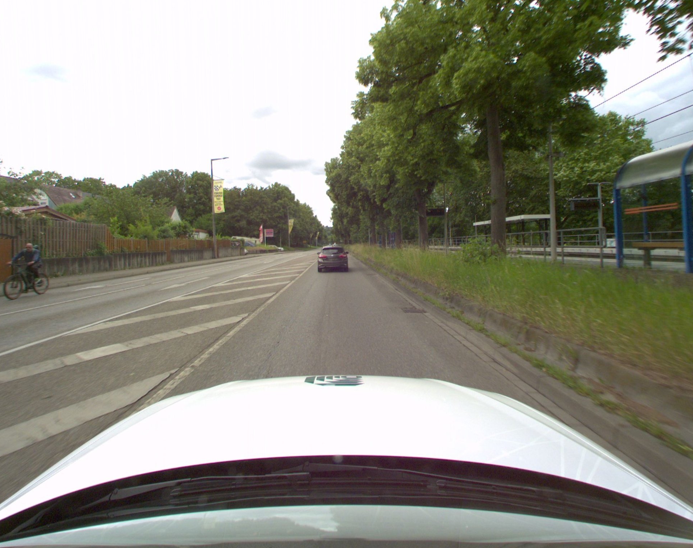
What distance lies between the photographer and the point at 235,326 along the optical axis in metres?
6.64

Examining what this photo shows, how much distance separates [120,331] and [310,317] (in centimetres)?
349

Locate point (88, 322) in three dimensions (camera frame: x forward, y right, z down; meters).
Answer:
(6.97, -5.26, 0.96)

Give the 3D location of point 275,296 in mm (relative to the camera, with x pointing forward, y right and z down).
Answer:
(10490, -2151, 641)

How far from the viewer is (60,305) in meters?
9.19

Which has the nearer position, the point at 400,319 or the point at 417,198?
the point at 400,319

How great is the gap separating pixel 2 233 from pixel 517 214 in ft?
129

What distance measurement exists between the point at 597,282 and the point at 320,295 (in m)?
7.04

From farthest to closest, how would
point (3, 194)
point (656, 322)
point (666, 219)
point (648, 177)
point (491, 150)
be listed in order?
point (666, 219) > point (3, 194) > point (491, 150) > point (648, 177) > point (656, 322)

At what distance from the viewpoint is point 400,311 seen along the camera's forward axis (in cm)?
813

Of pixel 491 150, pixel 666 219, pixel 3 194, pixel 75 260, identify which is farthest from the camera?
pixel 666 219

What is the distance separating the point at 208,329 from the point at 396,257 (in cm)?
1241

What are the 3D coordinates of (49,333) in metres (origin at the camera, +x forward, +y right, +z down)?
(6.01, -5.25, 1.03)

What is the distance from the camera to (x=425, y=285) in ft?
34.0

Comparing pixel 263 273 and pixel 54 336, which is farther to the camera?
pixel 263 273

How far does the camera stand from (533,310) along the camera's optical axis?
496 centimetres

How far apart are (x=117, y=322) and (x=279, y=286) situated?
656 cm

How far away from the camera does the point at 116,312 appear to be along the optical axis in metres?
8.12

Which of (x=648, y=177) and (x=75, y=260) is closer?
(x=648, y=177)

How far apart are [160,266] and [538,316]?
84.9 feet

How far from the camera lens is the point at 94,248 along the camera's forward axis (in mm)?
19458

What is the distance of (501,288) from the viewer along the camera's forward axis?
602 cm

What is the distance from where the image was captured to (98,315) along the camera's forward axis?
7.72 m
